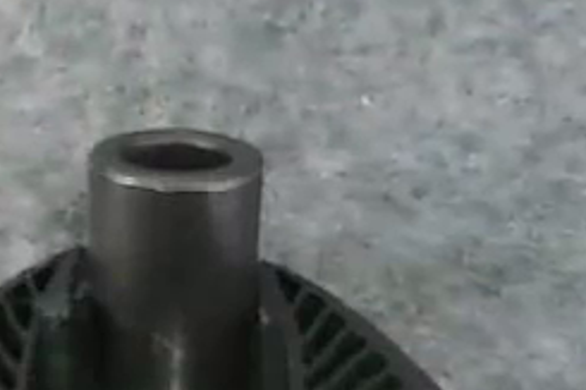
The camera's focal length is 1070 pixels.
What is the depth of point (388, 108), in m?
0.141
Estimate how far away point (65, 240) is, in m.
0.142
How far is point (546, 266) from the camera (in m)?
0.139
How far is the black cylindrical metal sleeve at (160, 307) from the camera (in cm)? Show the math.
True size ≈ 1.7 cm
Edges: (102, 307), (255, 309)
Size in the image = √((255 − 102)² + (309 − 307)²) = 153 px
Distance from the camera = focal length × true size ÷ size in the image = 1070 × 1.7 ÷ 153 = 11.9 cm
